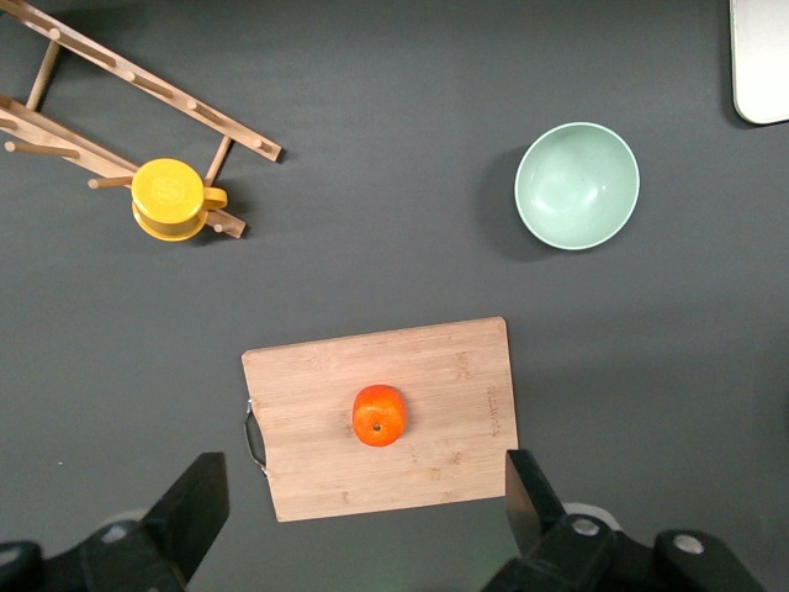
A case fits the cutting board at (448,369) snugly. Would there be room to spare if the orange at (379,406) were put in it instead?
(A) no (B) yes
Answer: (B) yes
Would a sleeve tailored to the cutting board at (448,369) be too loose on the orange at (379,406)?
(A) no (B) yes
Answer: (B) yes
